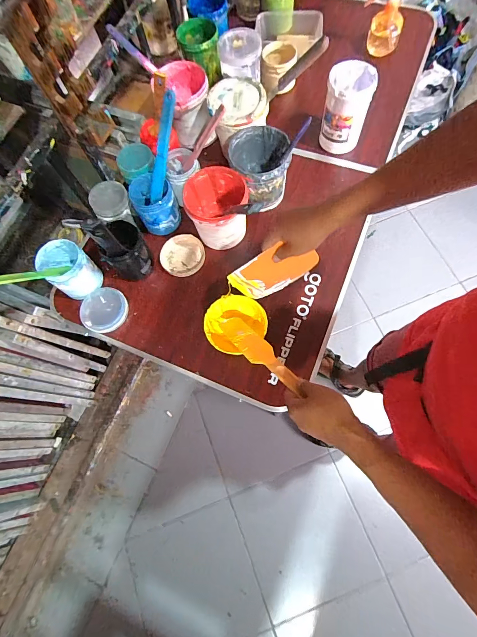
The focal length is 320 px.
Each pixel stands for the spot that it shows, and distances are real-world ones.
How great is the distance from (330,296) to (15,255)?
1.416 meters

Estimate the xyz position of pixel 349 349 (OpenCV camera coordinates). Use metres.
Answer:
(0.457, 0.128, 1.326)

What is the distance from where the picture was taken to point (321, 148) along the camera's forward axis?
2.580 ft

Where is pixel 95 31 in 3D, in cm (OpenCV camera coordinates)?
(-40.8, -82.0, 92.4)

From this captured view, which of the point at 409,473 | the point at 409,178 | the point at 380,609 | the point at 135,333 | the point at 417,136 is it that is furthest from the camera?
the point at 417,136

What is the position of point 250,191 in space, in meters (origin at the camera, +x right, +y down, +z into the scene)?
(0.026, -0.266, 0.679)

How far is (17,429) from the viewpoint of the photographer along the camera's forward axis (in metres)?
0.970

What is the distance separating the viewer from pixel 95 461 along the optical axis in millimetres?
1130

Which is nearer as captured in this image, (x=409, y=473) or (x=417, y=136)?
(x=409, y=473)

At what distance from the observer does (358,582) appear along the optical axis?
111.2cm

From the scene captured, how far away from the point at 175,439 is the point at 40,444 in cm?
45.0

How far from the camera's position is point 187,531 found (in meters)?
1.141

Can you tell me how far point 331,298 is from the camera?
664 millimetres

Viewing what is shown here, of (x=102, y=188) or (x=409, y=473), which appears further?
(x=102, y=188)

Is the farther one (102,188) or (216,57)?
(216,57)

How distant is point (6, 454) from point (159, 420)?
49.2cm

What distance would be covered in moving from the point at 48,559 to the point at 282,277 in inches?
48.33

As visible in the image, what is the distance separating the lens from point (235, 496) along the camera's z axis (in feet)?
3.859

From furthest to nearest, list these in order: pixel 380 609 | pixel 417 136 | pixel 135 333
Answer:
1. pixel 417 136
2. pixel 380 609
3. pixel 135 333

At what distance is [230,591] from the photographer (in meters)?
1.077

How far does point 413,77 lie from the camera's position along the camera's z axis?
0.864m

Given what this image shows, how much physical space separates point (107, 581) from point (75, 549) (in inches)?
5.98

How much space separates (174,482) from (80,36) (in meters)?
1.429
